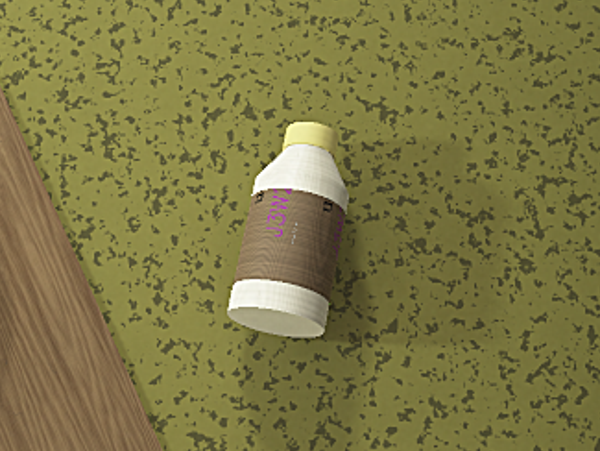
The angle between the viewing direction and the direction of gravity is 20°.
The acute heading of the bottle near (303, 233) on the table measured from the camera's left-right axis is 80°.
